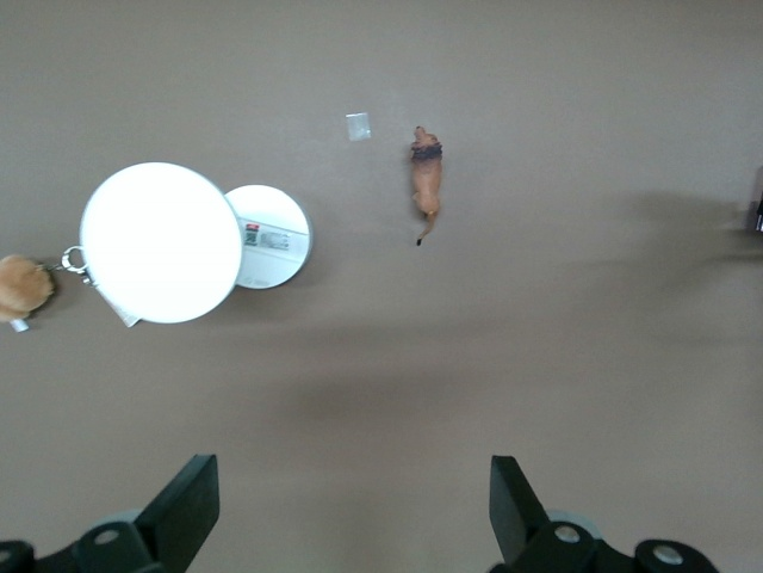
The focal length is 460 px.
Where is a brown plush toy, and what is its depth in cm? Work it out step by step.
Pixel: (25, 279)
Endpoints: (26, 258), (26, 316)
Size in pixels = 316 − 258 = 58 px
Physical size ≈ 6.8 cm
Depth = focal length × physical size ÷ size in pixels = 460 × 6.8 ÷ 58 = 53.9 cm
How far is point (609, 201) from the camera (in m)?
0.568
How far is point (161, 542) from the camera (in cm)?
11.4
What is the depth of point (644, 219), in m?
0.574
